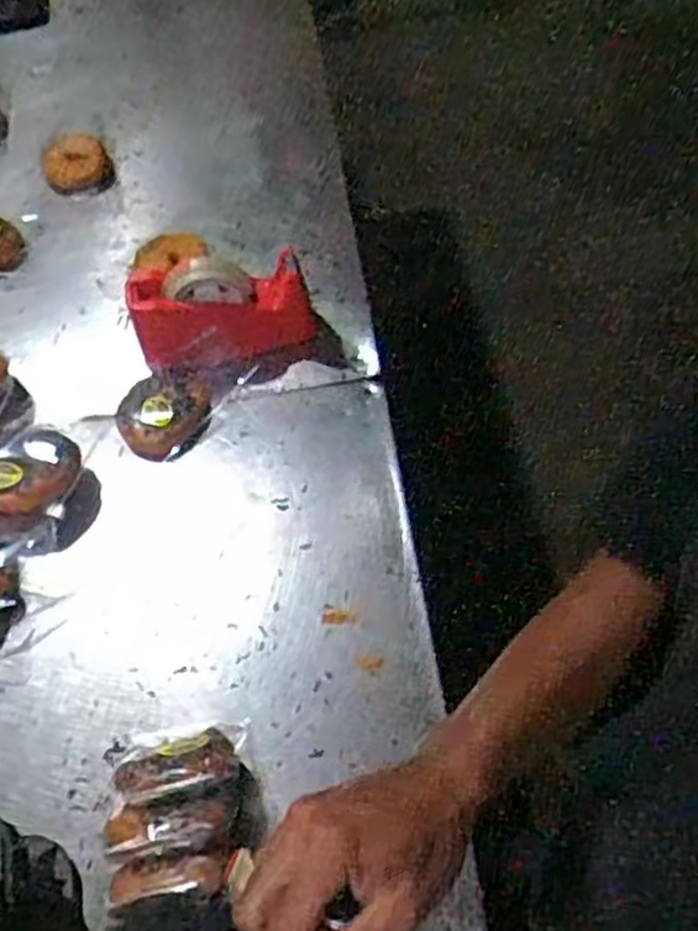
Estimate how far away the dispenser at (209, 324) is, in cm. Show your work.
Edge pixels: (133, 329), (310, 299)
True size ≈ 20.2 cm
Size in the image = √((310 − 133)² + (329 − 299)²) = 180 px
Focal length ≈ 800 px
Depth = focal length × true size ÷ size in the image = 800 × 20.2 ÷ 180 = 89.8 cm
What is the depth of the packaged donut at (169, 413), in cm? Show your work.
Edge pixels: (113, 417), (210, 417)
True size ≈ 10.8 cm
Size in the image = 210 − 113 = 97 px
Depth = focal length × true size ÷ size in the image = 800 × 10.8 ÷ 97 = 89.1 cm
